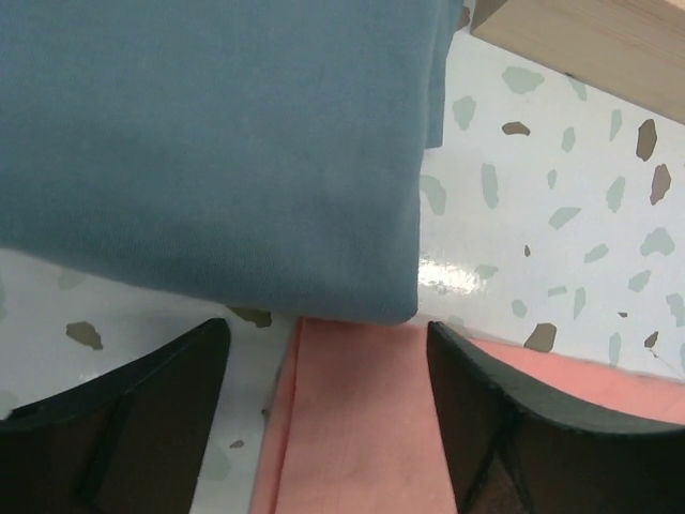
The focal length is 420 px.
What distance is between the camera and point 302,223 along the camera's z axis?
0.383 ft

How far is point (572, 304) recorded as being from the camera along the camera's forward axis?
194mm

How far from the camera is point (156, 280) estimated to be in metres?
0.111

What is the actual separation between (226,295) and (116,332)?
0.178 feet

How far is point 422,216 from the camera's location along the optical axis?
0.171 meters

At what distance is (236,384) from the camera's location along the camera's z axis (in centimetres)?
15.4

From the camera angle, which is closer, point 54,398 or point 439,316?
point 54,398

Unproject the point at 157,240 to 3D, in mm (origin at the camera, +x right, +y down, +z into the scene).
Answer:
(-48, -5, 105)

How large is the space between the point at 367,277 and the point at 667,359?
18.5cm

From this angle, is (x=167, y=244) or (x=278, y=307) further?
(x=278, y=307)

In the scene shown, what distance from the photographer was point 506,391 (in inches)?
3.30

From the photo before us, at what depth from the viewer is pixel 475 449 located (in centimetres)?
9.4

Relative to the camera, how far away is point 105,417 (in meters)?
0.072

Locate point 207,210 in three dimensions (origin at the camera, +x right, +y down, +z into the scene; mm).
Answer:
(-37, -13, 107)

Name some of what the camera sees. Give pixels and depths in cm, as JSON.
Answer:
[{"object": "folded teal t-shirt", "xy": [214, 139], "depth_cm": 10.6}]

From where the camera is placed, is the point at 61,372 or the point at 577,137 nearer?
the point at 61,372

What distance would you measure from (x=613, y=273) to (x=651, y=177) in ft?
0.171

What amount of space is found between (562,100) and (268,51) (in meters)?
0.143
